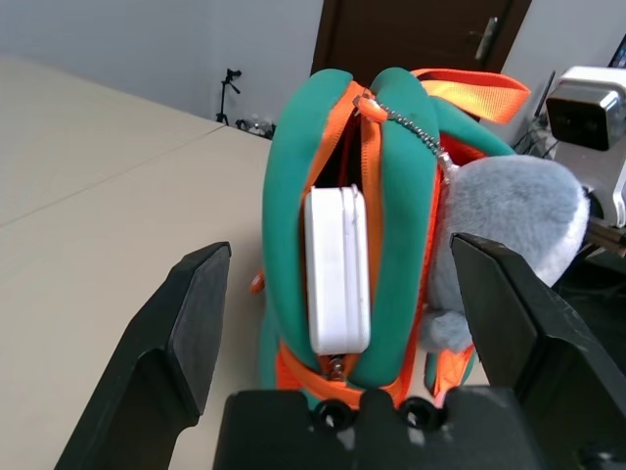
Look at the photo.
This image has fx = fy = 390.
the depth at the case? 18.7cm
Test: the case width greater than 1.6cm? yes
Compute the real length of the case. 8.3cm
